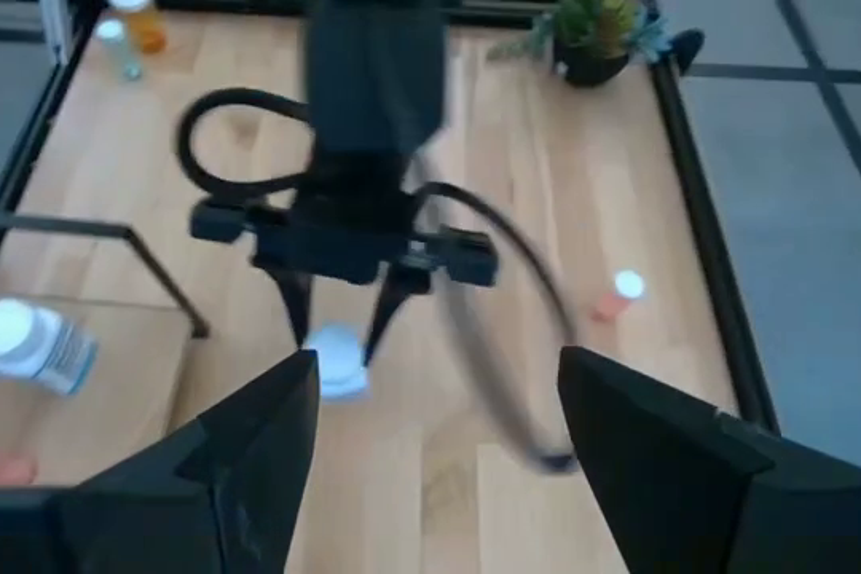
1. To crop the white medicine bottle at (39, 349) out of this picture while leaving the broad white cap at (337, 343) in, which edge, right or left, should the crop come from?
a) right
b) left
b
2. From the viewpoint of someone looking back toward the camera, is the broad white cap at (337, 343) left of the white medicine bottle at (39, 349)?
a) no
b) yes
b
